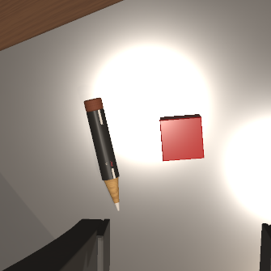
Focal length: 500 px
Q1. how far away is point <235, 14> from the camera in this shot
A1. 0.445 m.

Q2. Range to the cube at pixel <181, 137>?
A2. 0.425 m.

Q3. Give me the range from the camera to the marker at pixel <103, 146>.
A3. 0.450 m.

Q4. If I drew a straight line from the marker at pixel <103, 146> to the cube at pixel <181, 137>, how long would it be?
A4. 0.072 m.

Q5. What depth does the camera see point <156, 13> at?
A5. 0.450 m.

